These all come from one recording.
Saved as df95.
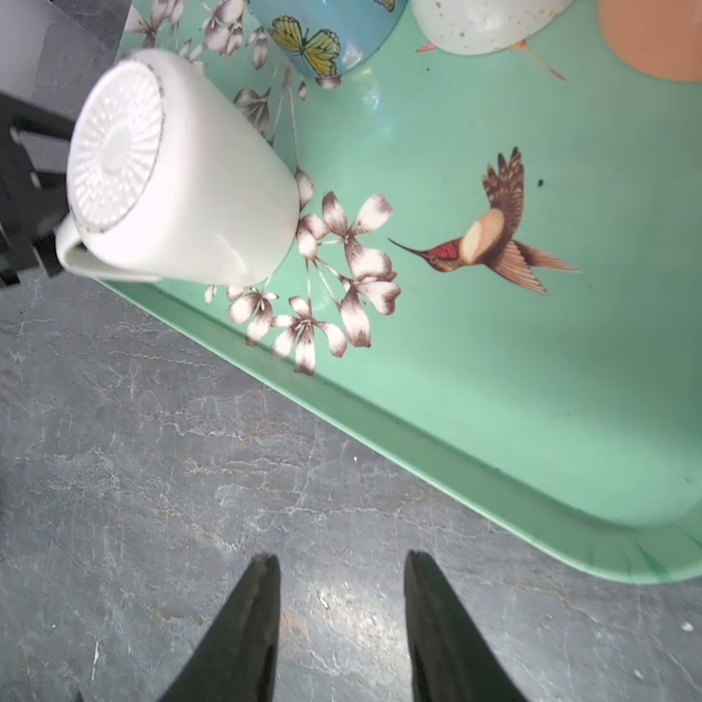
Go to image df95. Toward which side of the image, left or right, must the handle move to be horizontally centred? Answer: Right.
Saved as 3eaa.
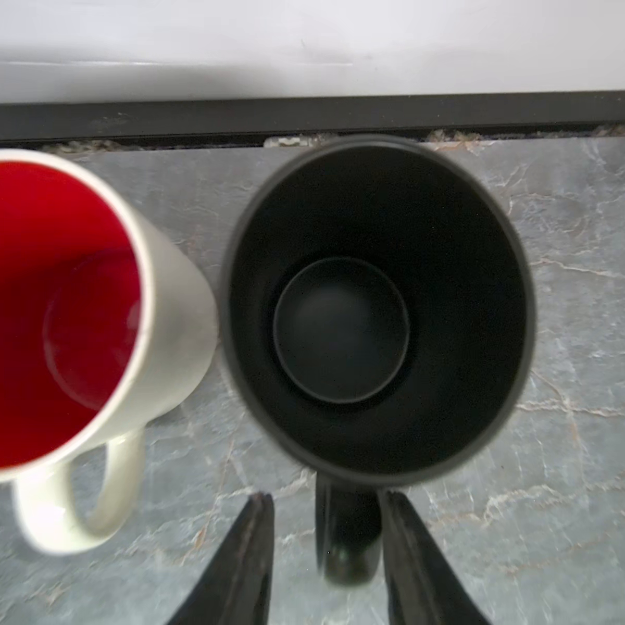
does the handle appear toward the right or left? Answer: Left.
